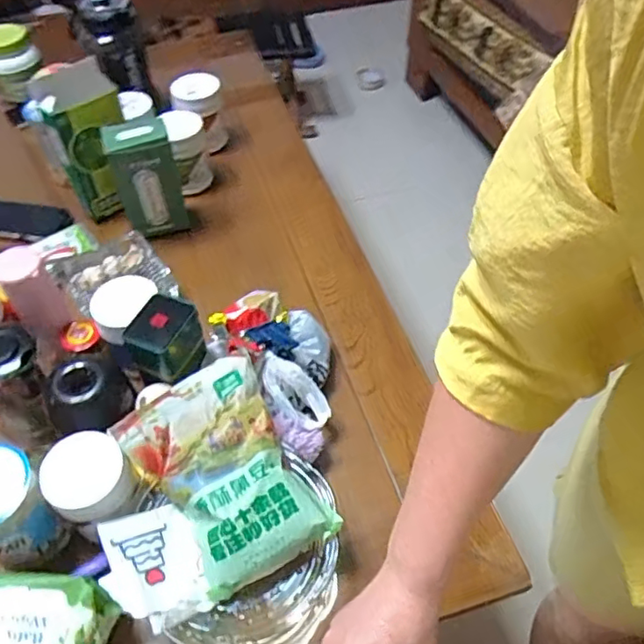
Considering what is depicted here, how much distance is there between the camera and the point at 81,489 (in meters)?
0.576

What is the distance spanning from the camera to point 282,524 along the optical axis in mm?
577

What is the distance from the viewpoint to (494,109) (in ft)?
5.814

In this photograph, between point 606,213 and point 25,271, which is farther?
point 25,271

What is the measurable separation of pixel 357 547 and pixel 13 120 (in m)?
1.130

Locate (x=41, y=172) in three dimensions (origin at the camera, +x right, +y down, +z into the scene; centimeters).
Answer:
(-69.9, -36.7, 144.0)

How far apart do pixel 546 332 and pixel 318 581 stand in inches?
15.31

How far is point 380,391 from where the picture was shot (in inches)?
31.66

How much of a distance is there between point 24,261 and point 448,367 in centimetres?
58.6

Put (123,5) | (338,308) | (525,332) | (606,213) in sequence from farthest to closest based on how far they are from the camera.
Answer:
(123,5) > (338,308) > (525,332) > (606,213)

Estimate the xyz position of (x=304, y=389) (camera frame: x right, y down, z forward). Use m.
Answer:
(-0.023, 0.088, 0.732)

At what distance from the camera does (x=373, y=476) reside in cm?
72.6

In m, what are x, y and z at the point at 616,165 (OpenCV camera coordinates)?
(0.106, -0.056, 0.216)

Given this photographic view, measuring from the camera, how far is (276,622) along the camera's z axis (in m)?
0.547

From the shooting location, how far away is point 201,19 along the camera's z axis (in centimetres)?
225.1

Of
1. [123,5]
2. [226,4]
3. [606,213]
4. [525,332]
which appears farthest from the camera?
[226,4]

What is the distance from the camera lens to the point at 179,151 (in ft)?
3.335

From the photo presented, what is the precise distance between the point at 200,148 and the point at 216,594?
0.775 metres

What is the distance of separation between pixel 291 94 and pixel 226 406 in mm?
1874

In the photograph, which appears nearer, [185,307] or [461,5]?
[185,307]

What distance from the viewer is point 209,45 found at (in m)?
2.306

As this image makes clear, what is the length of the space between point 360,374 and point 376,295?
0.176m

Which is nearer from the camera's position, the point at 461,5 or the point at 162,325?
the point at 162,325
